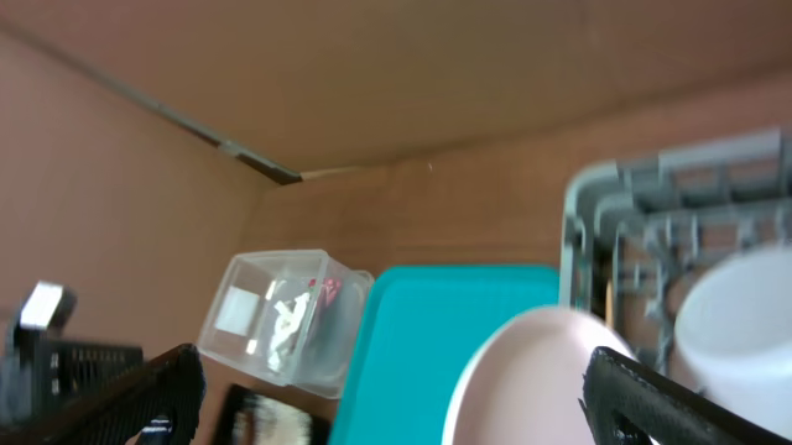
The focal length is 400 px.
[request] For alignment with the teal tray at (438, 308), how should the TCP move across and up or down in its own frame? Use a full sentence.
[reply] The gripper should go 5.6 cm to the right and 24.2 cm down.
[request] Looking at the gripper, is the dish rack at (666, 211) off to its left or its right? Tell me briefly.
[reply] Confirmed: right.
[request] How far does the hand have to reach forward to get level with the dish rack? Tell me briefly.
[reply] Around 25.1 cm to go.
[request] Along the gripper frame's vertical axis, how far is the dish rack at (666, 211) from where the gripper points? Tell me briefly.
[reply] It's 6.7 cm down.
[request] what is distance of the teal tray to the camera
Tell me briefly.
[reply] The teal tray sits about 50.9 cm away.
